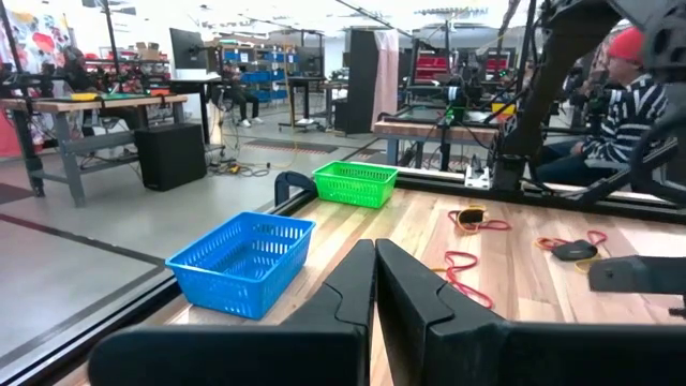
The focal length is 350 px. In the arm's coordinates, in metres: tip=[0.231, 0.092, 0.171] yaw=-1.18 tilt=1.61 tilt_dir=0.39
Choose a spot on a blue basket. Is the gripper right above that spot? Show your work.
Blue basket: pixel (237, 287)
Going straight down, the gripper lands: below the image
Gap right in the image ≈ -0.116 m
Gap up in the image ≈ 0.193 m
Image right, in the arm's axes = (cos(yaw), sin(yaw)) = (cos(-1.18), sin(-1.18)) = (0.381, -0.925)
Image up, in the arm's axes = (-sin(yaw), cos(yaw)) = (0.925, 0.381)
Move = gap right * image right + gap up * image up = -0.116 * (0.381, -0.925) + 0.193 * (0.925, 0.381) = (0.134, 0.181) m
New position = tip + move = (0.231, 0.092) + (0.134, 0.181) = (0.365, 0.273) m
Length of the move = sqrt(0.134^2 + 0.181^2) = 0.225 m
Lined up (within 0.02 m)? 0.225 >= 0.02, so no
